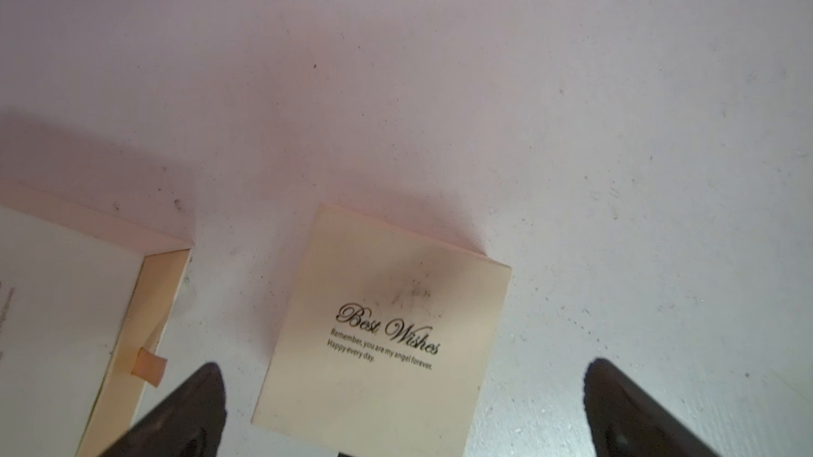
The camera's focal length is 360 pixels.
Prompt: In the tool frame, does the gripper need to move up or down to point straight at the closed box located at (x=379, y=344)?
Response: down

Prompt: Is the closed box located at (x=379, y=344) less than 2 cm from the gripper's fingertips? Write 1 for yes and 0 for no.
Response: 0

